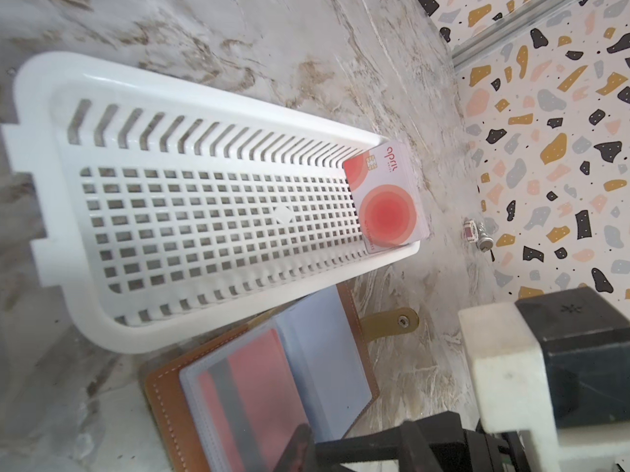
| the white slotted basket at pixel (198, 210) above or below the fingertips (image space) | above |
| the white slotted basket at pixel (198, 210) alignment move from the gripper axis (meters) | 0.088 to the left, then 0.027 up |
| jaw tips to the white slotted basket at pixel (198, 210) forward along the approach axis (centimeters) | 11.8 |
